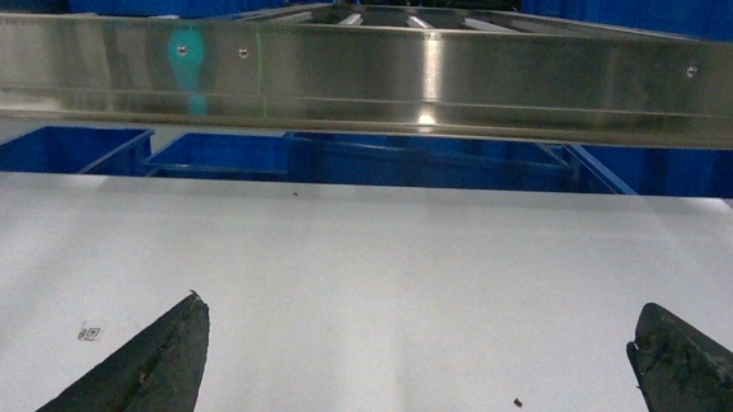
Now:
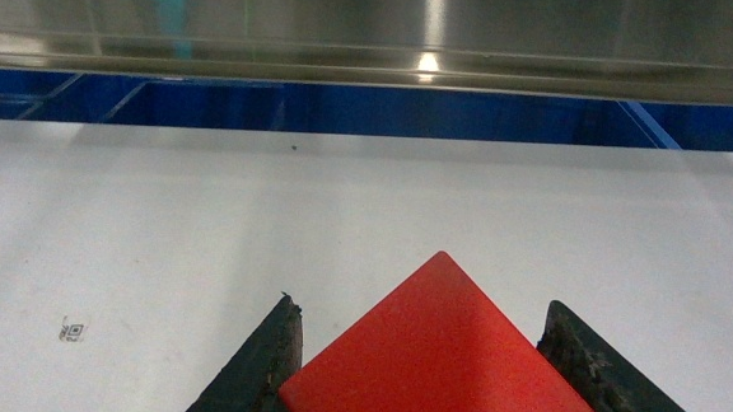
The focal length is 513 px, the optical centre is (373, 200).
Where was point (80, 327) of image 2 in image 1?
[97, 330]
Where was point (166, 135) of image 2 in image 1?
[182, 184]
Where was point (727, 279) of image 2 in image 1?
[688, 294]
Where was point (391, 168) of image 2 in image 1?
[382, 209]
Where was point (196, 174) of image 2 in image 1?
[208, 214]
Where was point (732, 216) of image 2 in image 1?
[691, 246]
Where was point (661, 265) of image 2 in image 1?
[627, 283]
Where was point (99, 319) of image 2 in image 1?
[115, 324]
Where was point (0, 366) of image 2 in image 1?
[24, 360]
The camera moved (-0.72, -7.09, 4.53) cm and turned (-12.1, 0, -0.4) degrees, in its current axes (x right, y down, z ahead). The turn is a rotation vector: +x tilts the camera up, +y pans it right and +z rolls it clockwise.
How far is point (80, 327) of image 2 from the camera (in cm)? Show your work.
Same point in image 1: (97, 330)
Lens distortion: small
Without the rotation = (97, 330) rotated by (12.1, 0, 0.4) degrees = (105, 217)
Parallax in y = 217 - 327 = -110 px
Pixels from centre = 217 - 200 = 17 px
Depth = (focal length · move down - pixels from centre · move ahead) / parallax = (513 · (-7.09) - 17 · 4.53) / (-110) = (-3637.17 - 77.01) / (-110) = -3714.18 / (-110) = 33.8 cm
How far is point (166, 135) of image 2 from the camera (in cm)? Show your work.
Same point in image 1: (182, 184)
Lens distortion: small
Without the rotation = (182, 184) rotated by (12.1, 0, 0.4) degrees = (177, 72)
Parallax in y = 72 - 135 = -63 px
Pixels from centre = 72 - 200 = -128 px
Depth = (focal length · move down - pixels from centre · move ahead) / parallax = (513 · (-7.09) - (-128) · 4.53) / (-63) = (-3637.17 - (-579.84)) / (-63) = -3057.33 / (-63) = 48.5 cm
